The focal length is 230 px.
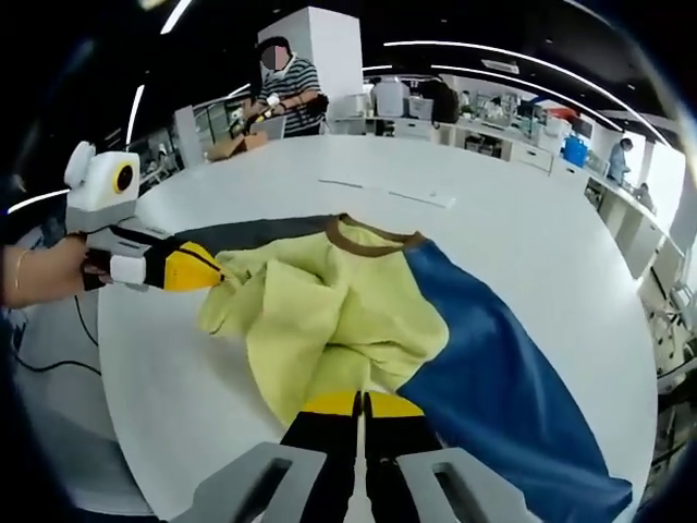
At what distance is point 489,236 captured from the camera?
29.8cm

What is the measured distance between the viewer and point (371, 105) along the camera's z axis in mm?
2017

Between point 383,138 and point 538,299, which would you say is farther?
point 383,138

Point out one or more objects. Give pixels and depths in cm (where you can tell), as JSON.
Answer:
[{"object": "large white table", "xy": [523, 219], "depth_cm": 33.8}, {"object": "striped shirt", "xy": [289, 87]}, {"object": "garment", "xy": [338, 305]}]

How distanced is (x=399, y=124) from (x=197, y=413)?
8.225 feet

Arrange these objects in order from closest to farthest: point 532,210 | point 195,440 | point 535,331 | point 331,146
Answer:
point 195,440, point 535,331, point 532,210, point 331,146

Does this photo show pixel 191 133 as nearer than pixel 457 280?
No

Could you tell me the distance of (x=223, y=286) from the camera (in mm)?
168

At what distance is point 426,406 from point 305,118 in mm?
1595

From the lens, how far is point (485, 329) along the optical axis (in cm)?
18.8

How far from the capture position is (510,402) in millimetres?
137

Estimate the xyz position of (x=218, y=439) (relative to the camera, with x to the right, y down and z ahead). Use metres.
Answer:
(-0.109, 0.124, 0.126)

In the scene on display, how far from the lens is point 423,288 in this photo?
231mm

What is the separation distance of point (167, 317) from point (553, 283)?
0.501m

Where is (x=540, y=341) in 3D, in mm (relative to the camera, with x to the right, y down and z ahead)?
(184, 60, 172)

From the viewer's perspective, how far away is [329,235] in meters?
0.311

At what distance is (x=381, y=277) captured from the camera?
9.67 inches

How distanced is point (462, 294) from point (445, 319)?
40 millimetres
